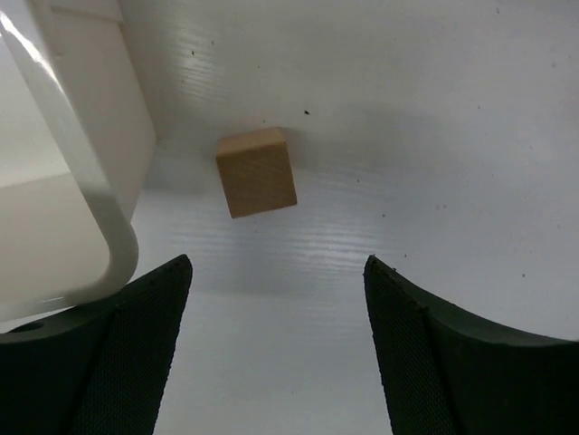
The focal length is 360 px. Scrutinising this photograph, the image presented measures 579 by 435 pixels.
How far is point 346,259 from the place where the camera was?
0.210 metres

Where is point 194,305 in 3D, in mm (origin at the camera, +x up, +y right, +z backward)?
(-50, -56, -207)

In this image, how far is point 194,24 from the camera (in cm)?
14.9

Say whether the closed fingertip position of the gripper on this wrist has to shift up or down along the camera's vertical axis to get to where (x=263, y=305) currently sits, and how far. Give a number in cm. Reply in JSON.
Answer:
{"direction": "down", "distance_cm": 3.5}

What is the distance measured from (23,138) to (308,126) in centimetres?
12.9

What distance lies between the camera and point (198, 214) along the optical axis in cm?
18.4

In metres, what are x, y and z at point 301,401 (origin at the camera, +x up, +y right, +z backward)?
(-0.131, 0.009, -0.256)

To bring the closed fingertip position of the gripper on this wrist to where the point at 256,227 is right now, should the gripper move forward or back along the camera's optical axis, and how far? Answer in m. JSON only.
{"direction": "forward", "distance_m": 0.043}

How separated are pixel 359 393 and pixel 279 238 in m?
0.146

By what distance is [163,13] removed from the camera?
0.476ft

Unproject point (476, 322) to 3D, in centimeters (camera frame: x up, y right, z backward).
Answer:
(-2.3, 4.3, -8.1)

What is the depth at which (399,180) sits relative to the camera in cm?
19.3

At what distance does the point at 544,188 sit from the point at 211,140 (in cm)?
19.4

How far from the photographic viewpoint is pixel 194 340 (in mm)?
218

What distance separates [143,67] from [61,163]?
0.059 metres

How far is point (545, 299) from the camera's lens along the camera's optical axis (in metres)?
0.250

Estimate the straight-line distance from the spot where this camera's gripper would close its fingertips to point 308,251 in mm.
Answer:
57

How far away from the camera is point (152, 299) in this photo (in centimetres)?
10.9

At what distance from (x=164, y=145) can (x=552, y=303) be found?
0.913 ft

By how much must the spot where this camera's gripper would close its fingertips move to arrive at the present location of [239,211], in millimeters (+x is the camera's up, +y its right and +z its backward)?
(21, -16, -8)

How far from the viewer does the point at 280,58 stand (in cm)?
15.9

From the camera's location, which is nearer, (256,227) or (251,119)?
(251,119)

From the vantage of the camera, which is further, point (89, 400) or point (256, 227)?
point (256, 227)

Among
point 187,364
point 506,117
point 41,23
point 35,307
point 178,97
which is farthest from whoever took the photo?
point 187,364

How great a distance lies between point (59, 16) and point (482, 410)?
123 mm

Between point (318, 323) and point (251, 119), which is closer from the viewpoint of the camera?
point (251, 119)

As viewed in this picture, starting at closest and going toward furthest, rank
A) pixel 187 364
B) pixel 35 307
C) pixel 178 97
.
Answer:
pixel 35 307
pixel 178 97
pixel 187 364
